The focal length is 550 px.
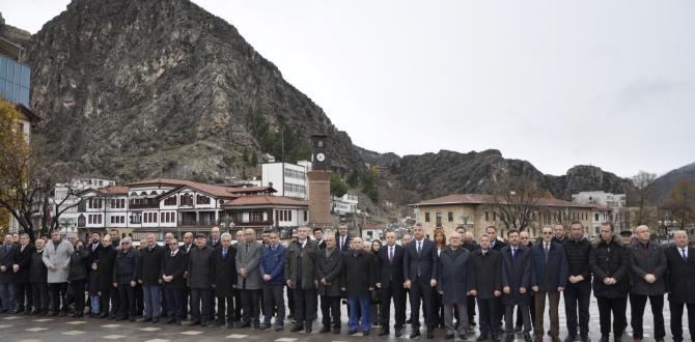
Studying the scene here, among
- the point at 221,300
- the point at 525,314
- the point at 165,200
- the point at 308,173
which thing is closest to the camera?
the point at 525,314

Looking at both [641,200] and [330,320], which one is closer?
[330,320]

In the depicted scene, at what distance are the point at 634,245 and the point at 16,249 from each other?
1429 cm

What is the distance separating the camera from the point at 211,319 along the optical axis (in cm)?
1216

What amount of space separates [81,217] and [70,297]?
6637 cm

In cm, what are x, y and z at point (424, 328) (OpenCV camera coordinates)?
(161, 328, 1140)

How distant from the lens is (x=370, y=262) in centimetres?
1104

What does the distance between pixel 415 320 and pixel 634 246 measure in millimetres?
4154

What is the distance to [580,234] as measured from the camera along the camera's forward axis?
9898mm

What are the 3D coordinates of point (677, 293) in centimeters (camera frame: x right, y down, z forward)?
(561, 209, 926)

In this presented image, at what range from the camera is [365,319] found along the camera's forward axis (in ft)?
35.4

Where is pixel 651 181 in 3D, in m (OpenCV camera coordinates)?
(44.28, 1.58, 79.38)

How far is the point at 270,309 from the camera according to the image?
1155 centimetres

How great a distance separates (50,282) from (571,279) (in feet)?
39.0

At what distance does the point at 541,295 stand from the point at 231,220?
177 ft

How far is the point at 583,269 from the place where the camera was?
990 centimetres

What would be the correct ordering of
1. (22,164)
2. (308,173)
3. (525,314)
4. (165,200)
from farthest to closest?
(165,200)
(308,173)
(22,164)
(525,314)

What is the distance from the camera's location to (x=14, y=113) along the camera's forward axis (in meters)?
22.8

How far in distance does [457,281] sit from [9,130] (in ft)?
66.1

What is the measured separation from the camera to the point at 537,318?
9.99 m

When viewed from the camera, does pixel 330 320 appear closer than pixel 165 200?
Yes

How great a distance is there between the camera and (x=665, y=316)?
480 inches

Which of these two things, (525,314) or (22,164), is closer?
(525,314)
